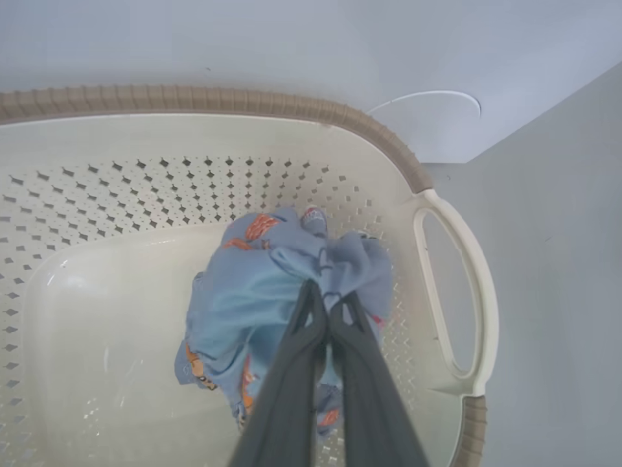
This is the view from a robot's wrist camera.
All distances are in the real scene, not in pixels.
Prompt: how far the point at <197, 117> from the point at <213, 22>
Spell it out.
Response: Five centimetres

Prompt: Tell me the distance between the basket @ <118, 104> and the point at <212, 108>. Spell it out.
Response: Four centimetres

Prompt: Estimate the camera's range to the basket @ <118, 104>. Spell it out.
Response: Fifteen centimetres

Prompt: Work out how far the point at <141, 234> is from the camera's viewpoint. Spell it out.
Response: Twenty-five centimetres

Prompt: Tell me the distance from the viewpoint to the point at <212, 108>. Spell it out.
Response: Sixteen centimetres

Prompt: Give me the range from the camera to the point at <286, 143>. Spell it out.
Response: Eighteen centimetres

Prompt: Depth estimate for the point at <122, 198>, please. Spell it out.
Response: Twenty-one centimetres

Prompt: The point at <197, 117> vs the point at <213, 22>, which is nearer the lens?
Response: The point at <213, 22>

